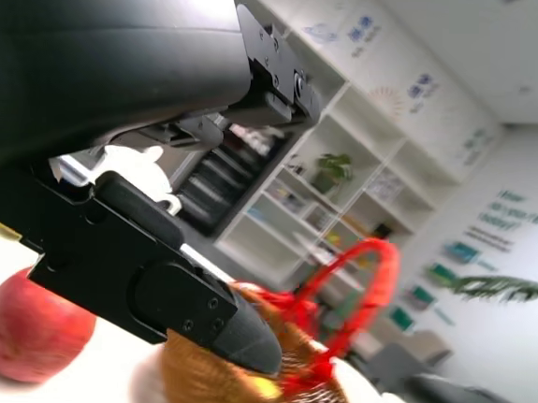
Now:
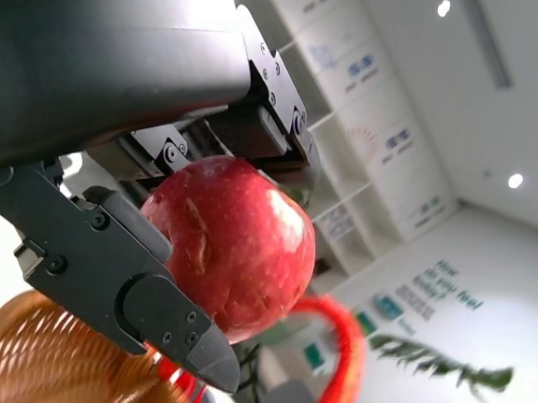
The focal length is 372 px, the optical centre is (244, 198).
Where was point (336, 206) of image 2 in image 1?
[379, 169]
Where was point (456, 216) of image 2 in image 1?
[505, 141]
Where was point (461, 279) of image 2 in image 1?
[530, 202]
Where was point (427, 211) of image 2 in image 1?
[472, 146]
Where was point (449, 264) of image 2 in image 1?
[513, 192]
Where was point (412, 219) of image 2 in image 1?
[459, 158]
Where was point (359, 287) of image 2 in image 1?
[427, 240]
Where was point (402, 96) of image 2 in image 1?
[412, 43]
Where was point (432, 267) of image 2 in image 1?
[495, 200]
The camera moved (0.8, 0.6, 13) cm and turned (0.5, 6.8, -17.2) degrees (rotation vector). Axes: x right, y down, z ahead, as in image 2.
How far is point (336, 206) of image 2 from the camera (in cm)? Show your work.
In image 1: (379, 169)
Lens distortion: small
Without the rotation = (379, 169) rotated by (-0.5, -6.8, 17.2) degrees = (333, 206)
Shift in x = 333 - 336 = -3 px, too small to triangulate
Depth ≈ 361.0 cm
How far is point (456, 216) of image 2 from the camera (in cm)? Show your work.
In image 1: (505, 141)
Lens distortion: small
Without the rotation = (505, 141) rotated by (-0.5, -6.8, 17.2) degrees = (449, 216)
Shift in x = 449 - 456 = -7 px, too small to triangulate
Depth ≈ 359.7 cm
